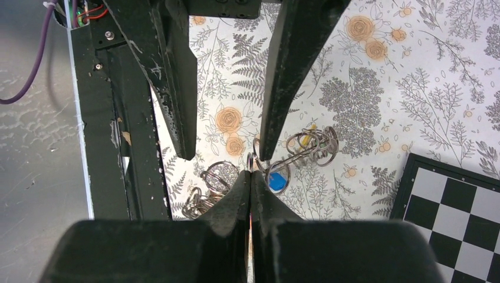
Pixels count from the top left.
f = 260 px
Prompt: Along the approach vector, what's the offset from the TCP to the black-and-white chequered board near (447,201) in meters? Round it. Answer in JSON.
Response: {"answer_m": 0.07}

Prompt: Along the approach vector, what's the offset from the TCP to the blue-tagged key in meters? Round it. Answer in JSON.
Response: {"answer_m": 0.11}

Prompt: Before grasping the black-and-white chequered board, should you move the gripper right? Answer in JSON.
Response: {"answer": true}

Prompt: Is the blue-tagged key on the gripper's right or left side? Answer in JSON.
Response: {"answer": "right"}

